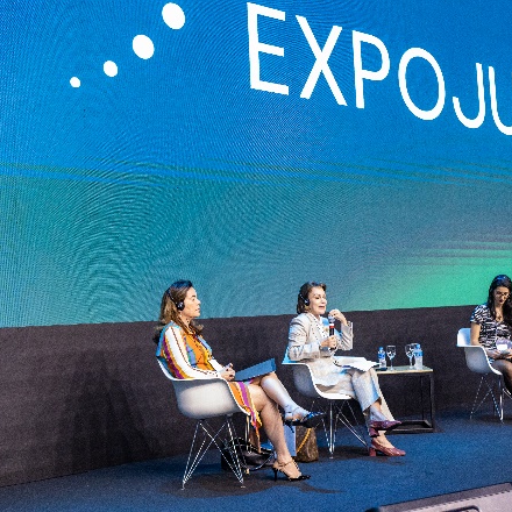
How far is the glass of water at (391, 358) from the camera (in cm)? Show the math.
Endpoints: (390, 345), (390, 369)
Actual size ≈ 19.1 cm
Size in the image = 369 − 345 = 24 px
Focal length ≈ 780 px
Distance from the camera = focal length × actual size ÷ size in the image = 780 × 19.1 ÷ 24 = 620.8 cm
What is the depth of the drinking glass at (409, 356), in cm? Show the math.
Endpoints: (411, 343), (410, 368)
Actual size ≈ 19.5 cm
Size in the image = √((411 − 410)² + (368 − 343)²) = 25 px
Distance from the camera = focal length × actual size ÷ size in the image = 780 × 19.5 ÷ 25 = 608.4 cm
